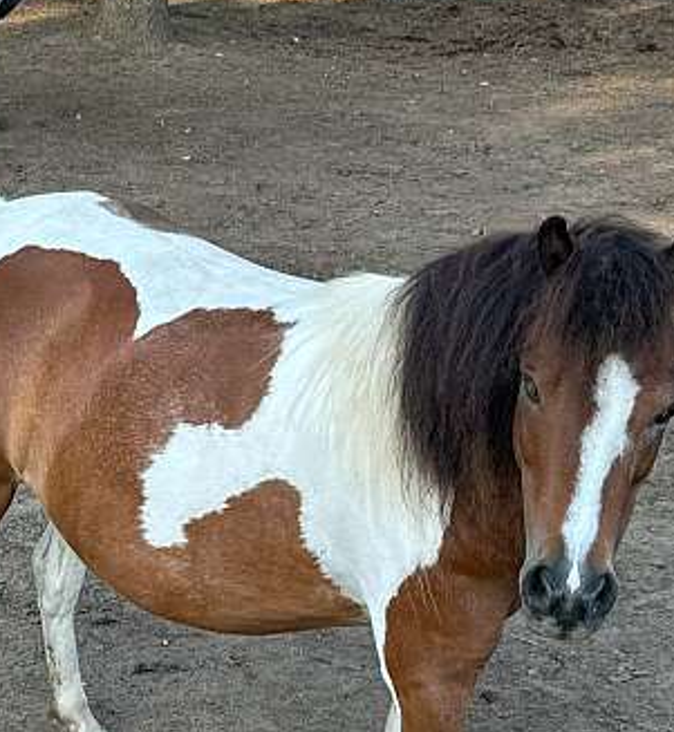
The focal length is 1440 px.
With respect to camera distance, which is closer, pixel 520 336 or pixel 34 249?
pixel 520 336

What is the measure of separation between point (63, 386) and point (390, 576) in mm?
939

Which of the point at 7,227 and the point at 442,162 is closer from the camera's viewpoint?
the point at 7,227

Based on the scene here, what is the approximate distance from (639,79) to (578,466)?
8.97 meters

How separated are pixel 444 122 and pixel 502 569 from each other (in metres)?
7.26

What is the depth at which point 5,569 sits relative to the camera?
4.78 metres

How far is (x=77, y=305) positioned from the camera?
344 centimetres

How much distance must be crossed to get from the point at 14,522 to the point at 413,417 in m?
2.59

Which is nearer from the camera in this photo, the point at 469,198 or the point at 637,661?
the point at 637,661

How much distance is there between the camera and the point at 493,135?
9.56 metres

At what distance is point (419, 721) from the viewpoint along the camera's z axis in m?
3.01

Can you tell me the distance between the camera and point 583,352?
249 centimetres

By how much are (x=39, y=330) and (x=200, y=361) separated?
1.60 ft

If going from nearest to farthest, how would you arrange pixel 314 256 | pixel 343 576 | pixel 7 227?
pixel 343 576
pixel 7 227
pixel 314 256

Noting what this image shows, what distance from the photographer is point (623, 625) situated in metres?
4.58

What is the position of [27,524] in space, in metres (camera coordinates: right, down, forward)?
(-1.09, 0.56, 5.02)

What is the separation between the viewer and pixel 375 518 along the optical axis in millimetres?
2973

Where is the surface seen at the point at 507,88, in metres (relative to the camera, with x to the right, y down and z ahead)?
(1.24, -2.03, 10.64)

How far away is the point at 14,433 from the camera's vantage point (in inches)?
138

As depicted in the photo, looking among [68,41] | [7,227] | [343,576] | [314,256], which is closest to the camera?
[343,576]

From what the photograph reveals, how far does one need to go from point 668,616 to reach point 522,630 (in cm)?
46

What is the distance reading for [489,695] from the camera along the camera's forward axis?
4.26 meters

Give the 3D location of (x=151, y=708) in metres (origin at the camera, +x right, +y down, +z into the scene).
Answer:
(-0.54, 0.99, 4.15)
